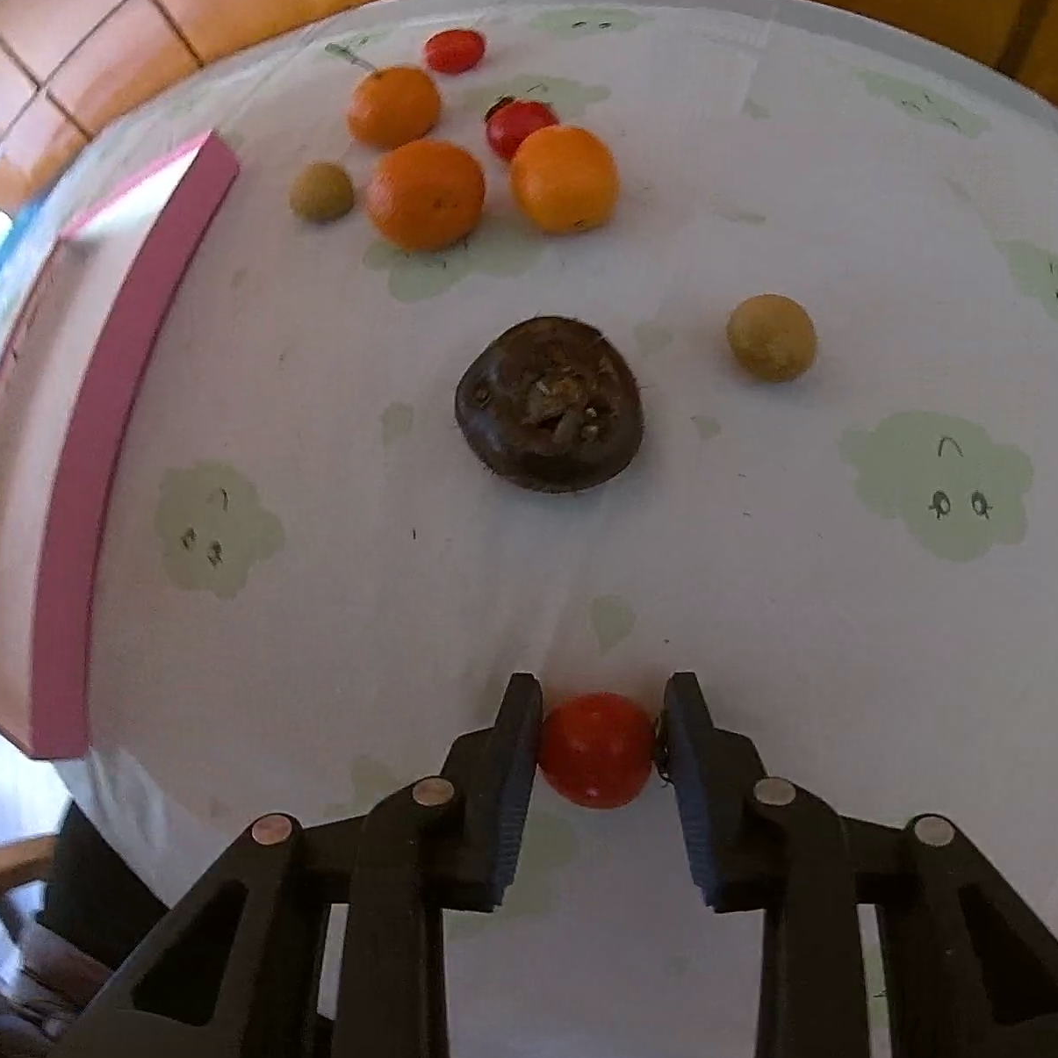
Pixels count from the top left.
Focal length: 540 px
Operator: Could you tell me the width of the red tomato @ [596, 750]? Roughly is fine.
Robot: 22 millimeters
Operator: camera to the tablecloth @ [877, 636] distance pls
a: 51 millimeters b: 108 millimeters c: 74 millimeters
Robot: b
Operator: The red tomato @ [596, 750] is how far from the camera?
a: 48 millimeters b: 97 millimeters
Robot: b
